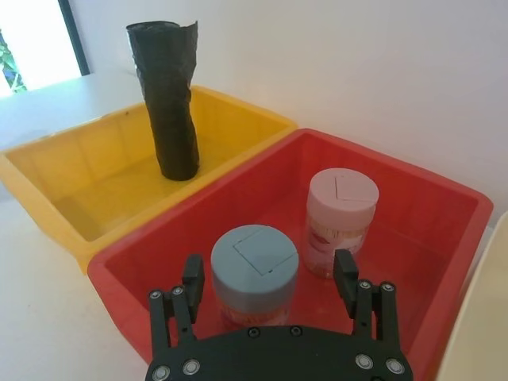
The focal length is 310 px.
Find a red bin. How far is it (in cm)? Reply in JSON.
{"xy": [444, 199], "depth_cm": 25.4}
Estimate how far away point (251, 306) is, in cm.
16.6
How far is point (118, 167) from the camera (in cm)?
37.1
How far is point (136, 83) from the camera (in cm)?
60.0
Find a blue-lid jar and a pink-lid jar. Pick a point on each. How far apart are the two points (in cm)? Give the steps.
Blue-lid jar: pixel (254, 274), depth ≈ 16.7 cm
Pink-lid jar: pixel (341, 218), depth ≈ 21.4 cm
Difference in the image plane ≈ 6.5 cm
Depth difference = 21.4 - 16.7 = 4.7 cm
Straight-line distance = √(difference in the image plane² + depth difference²) = √(6.5² + 4.7²) = 8.0 cm
